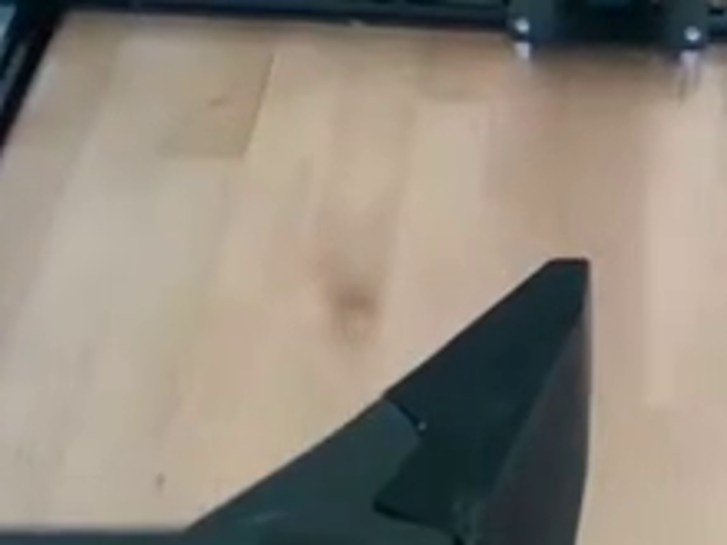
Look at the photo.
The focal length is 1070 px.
Could you estimate how far point (x=497, y=140) is from the camera?
[a] 64 cm
[b] 30 cm
-> a
Quick one: depth of point (x=282, y=361)?
[a] 59 cm
[b] 30 cm
-> a
distance from point (x=497, y=140) to point (x=480, y=497)?
[a] 40 cm
[b] 58 cm
-> b
